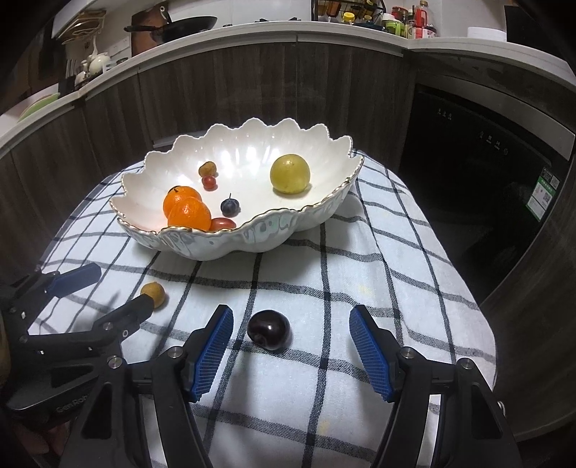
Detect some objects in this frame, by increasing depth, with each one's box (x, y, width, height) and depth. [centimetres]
- dark cherry: [247, 310, 43, 41]; 13.1 cm
- orange tangerine: [167, 197, 45, 34]; 18.1 cm
- orange tangerine: [163, 186, 39, 32]; 21.1 cm
- blueberry: [220, 193, 20, 24]; 23.1 cm
- green grape: [270, 154, 40, 40]; 23.9 cm
- small yellow-brown fruit: [198, 161, 19, 16]; 29.1 cm
- white scalloped bowl: [110, 118, 254, 142]; 31.9 cm

